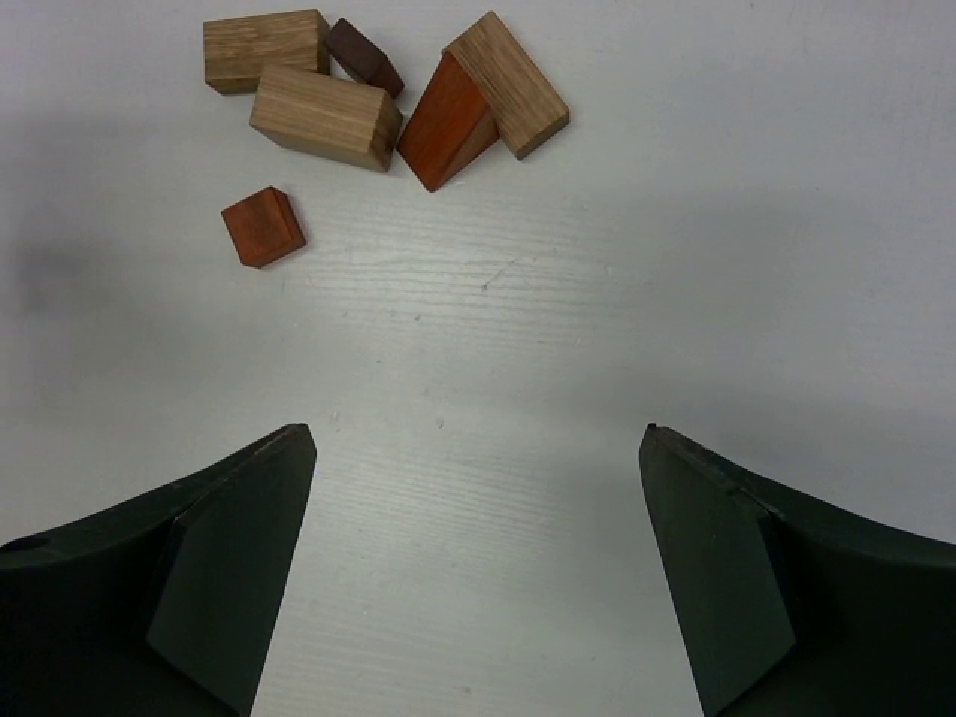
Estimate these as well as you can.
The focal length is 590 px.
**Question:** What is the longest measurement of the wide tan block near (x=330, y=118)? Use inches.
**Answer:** 2.5

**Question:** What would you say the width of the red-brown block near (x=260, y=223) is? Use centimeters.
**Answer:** 3.2

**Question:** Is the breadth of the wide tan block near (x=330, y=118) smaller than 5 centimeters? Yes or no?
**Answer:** yes

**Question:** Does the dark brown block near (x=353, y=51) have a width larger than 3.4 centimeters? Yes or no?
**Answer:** no

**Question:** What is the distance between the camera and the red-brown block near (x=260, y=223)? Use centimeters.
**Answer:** 27.9

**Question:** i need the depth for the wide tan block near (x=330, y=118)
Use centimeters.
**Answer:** 25.8

